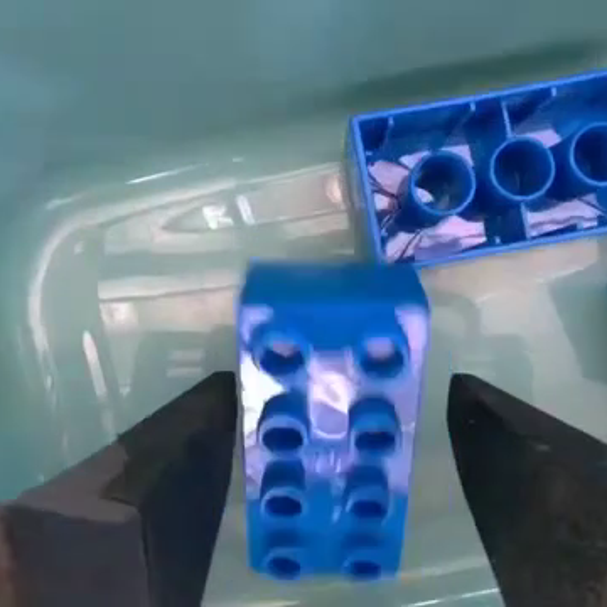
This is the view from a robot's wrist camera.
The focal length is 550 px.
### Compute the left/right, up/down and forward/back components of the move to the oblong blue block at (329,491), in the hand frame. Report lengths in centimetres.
0.4 to the left / 0.6 down / 1.9 back

